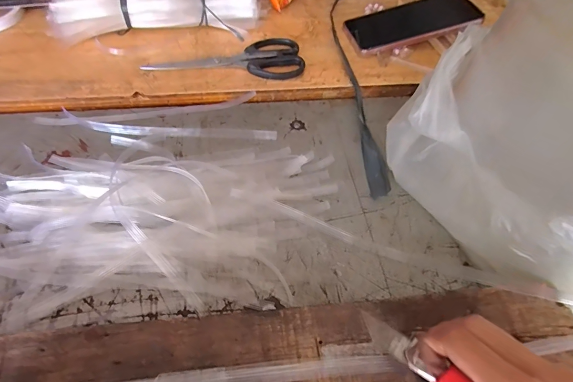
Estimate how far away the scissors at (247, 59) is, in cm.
44.7
